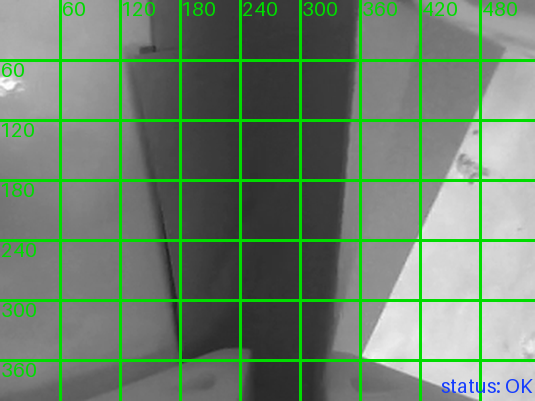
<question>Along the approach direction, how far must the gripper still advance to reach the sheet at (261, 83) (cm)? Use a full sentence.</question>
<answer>The gripper's remaining advance to be level with the sheet at (261, 83) is 1.0 centimetres.</answer>
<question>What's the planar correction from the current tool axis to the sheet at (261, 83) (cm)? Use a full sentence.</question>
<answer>Lining the jaws up with the sheet at (261, 83) requires a translation of 0.3 centimetres left and 4.3 centimetres up.</answer>
